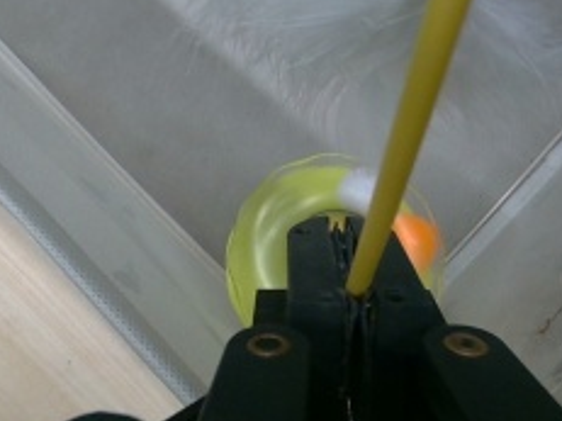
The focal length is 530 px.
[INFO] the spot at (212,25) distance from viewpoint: 326 mm
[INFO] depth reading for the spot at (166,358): 116 mm
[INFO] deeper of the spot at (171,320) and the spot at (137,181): the spot at (137,181)
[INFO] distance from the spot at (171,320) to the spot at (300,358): 100 mm
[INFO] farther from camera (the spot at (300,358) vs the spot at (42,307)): the spot at (42,307)
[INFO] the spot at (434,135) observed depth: 311 mm
